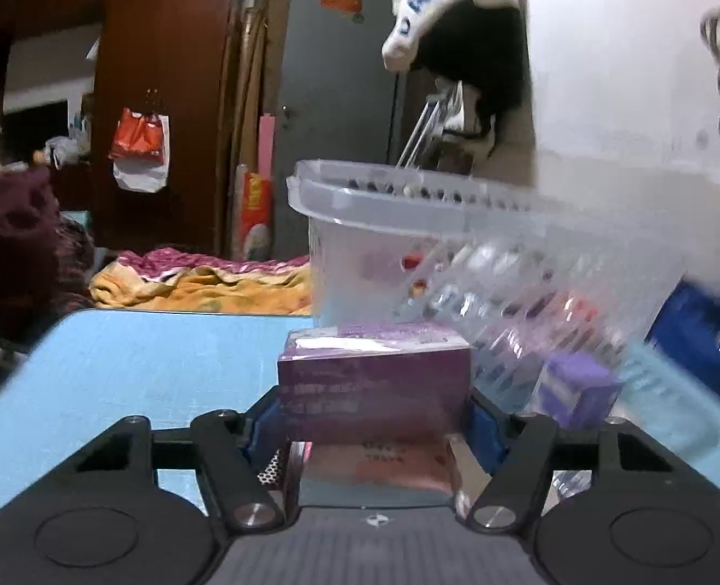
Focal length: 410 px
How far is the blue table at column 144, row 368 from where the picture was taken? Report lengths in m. 0.245 m.
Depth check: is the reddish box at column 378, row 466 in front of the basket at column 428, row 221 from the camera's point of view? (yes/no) Yes.
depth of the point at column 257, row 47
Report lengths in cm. 221.7 cm.
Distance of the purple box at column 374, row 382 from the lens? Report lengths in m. 0.131 m.
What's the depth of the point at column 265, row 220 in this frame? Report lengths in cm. 245.3 cm.
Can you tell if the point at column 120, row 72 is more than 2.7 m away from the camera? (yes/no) No.
